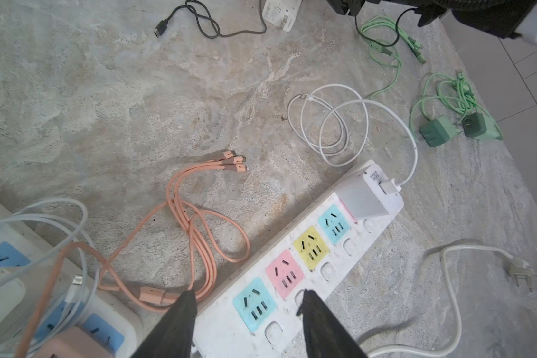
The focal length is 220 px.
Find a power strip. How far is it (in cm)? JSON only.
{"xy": [248, 322], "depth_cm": 20.6}
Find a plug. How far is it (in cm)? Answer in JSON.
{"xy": [162, 25], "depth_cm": 30.5}
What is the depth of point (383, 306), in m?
0.28
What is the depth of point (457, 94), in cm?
46.1
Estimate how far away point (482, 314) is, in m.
0.32
